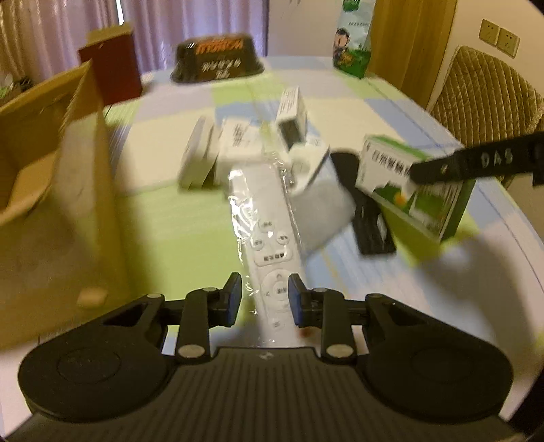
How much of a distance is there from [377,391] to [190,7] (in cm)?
158.1

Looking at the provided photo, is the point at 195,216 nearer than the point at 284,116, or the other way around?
the point at 195,216

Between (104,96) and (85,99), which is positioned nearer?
(85,99)

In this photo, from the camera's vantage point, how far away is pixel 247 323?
0.180m

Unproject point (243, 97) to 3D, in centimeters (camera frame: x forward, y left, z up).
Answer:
(42.1, 4.0, 21.6)

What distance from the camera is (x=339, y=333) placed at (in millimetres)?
69

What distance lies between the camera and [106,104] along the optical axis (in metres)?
0.410

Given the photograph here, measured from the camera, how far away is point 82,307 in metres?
0.151

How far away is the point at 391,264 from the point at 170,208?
0.745ft

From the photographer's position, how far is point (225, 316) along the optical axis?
0.325ft

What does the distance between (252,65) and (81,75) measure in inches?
13.96

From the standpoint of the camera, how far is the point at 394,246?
219mm

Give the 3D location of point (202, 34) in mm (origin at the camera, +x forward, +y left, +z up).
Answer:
(1137, 361, 1036)

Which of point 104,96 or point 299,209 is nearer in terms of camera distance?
point 299,209

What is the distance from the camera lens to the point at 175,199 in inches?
10.23

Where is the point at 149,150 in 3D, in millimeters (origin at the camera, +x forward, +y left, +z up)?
(317, 161, 92)

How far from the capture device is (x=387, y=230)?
0.750ft

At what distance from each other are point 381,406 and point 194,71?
0.560 metres

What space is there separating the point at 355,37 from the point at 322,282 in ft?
1.817

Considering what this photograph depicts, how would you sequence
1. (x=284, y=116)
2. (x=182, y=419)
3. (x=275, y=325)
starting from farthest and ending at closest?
(x=284, y=116)
(x=275, y=325)
(x=182, y=419)

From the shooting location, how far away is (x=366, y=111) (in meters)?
0.414

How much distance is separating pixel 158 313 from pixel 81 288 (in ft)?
0.349

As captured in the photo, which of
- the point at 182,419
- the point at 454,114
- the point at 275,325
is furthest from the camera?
the point at 454,114
